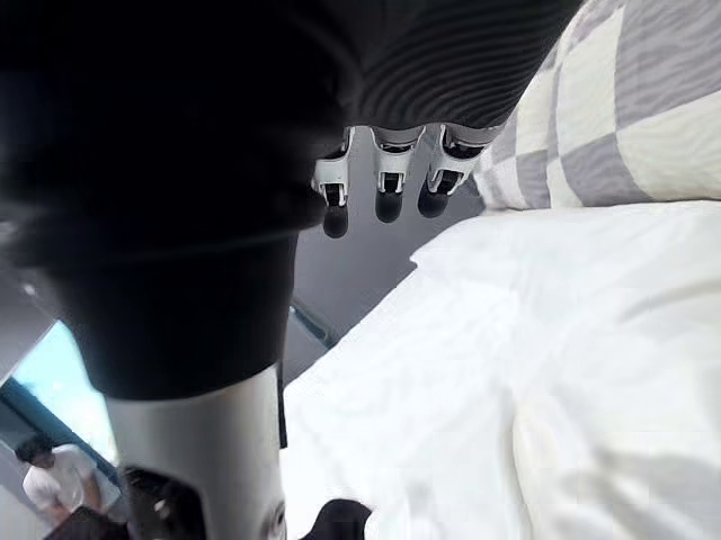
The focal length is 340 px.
the spot at [157, 520]/the spot at [386, 187] closer to camera: the spot at [157, 520]
the spot at [589, 131]/the spot at [546, 198] closer to camera: the spot at [589, 131]
the spot at [453, 152]/the spot at [220, 399] closer to camera: the spot at [220, 399]
range to the spot at [681, 470]: 17.4 cm
Euclidean distance the spot at [681, 470] to the spot at [589, 131]: 43.3 cm
distance from the spot at [546, 198] to the spot at [220, 399]: 69.7 cm
